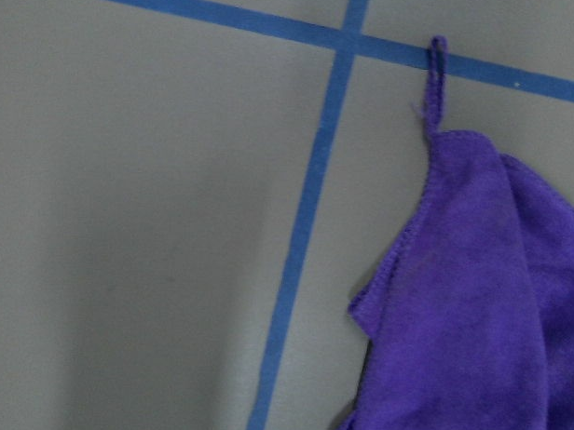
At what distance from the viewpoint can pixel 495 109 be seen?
0.717 ft

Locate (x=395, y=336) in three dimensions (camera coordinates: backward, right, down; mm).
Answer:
(-213, 54, 60)

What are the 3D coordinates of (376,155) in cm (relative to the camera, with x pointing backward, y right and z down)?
(-22.1, 4.6, -3.0)

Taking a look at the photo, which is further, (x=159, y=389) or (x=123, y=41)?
(x=159, y=389)

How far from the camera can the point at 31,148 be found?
221mm

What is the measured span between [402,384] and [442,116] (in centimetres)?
13.6

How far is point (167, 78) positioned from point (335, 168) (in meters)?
0.097

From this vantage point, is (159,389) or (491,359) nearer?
(491,359)

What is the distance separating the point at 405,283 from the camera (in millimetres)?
211

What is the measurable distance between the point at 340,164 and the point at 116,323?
0.147m

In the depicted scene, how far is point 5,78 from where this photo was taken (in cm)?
21.8

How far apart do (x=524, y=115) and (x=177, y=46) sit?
179 mm

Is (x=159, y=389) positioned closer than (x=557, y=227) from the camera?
No

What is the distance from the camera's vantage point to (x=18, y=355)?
23.4 cm

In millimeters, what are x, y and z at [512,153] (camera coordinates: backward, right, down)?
(-222, 117, -32)

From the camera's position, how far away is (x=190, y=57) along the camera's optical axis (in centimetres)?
21.6

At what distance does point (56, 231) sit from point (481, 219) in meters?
0.214

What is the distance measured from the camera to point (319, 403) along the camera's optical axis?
0.777ft

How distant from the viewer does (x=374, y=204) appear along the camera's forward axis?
0.736 feet

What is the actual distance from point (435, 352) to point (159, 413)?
5.96 inches

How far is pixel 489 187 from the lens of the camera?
20.5 centimetres
